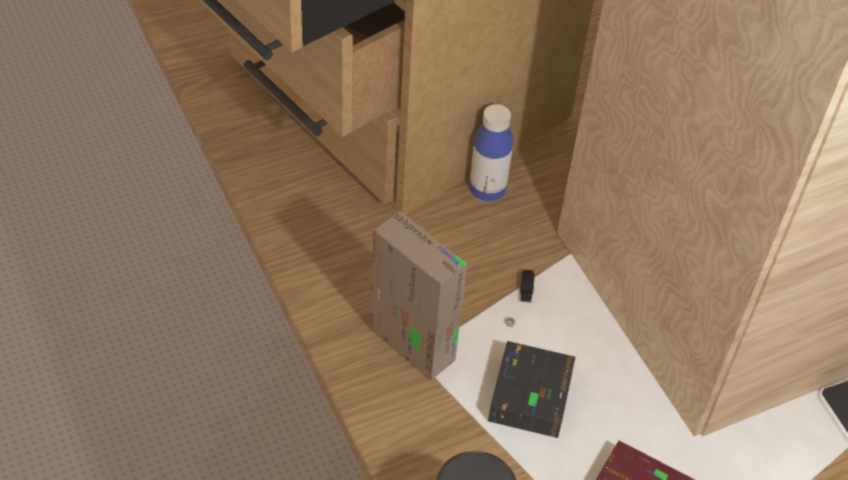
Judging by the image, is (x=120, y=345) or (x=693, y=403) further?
(x=120, y=345)

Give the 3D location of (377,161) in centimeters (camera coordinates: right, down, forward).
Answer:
(-5.2, -8.8, 143.8)

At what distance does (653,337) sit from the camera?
132.8 centimetres

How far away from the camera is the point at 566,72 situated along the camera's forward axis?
1521 mm

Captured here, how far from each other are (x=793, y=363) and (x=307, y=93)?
567 mm

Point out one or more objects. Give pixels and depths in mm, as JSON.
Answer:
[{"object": "bottle", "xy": [492, 155], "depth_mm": 1444}]

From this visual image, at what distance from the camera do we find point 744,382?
49.38 inches

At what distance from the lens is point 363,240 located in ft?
4.783

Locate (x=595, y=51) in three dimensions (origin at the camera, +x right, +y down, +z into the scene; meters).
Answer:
(0.168, -0.185, 1.256)

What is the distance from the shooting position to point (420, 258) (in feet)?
4.033

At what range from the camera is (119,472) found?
223.7 centimetres

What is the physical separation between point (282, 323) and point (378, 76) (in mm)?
1211

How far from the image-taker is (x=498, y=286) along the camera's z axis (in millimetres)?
1425

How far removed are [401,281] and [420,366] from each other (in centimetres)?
11.8

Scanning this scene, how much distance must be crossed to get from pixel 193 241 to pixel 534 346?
1.338m

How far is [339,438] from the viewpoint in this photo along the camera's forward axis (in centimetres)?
230.2

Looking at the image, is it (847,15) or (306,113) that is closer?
(847,15)

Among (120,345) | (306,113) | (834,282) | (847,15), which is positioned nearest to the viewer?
(847,15)
